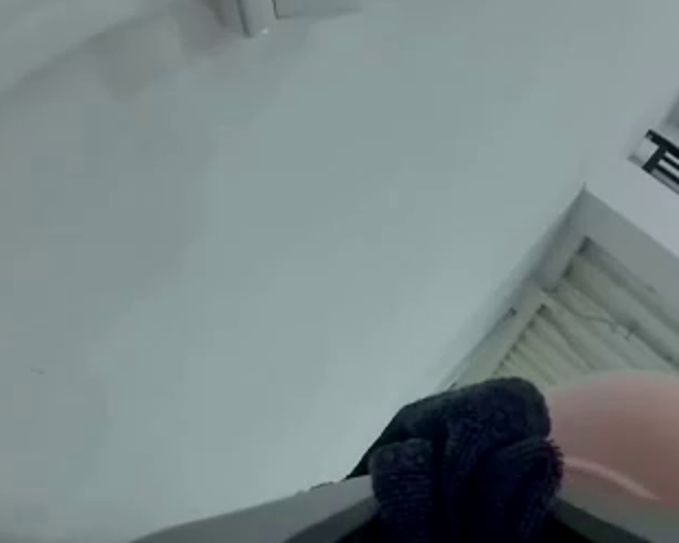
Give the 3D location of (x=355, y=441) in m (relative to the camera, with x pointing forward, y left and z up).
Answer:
(1.166, -0.033, -0.631)

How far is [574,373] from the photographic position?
2074mm

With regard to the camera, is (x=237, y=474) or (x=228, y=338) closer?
(x=228, y=338)

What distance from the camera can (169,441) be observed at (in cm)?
41.2

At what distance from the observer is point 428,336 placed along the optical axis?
949 millimetres

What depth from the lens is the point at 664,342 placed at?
122.9cm

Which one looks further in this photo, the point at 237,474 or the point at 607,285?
the point at 607,285

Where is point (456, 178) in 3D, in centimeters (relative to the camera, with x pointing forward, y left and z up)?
(49.1, -17.5, 15.0)

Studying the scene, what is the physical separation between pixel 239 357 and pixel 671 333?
2035 mm

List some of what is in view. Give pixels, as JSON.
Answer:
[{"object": "bunched cloth", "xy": [465, 465]}]

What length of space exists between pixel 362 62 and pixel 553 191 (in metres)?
0.894

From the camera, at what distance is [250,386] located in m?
0.475

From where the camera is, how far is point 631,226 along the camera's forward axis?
3.184ft

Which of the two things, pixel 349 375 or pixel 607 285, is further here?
pixel 607 285

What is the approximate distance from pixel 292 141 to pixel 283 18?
11.2 cm

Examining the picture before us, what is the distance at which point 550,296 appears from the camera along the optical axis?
158.8 centimetres

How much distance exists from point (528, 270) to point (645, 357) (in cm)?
104.1

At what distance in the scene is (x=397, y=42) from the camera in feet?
0.901
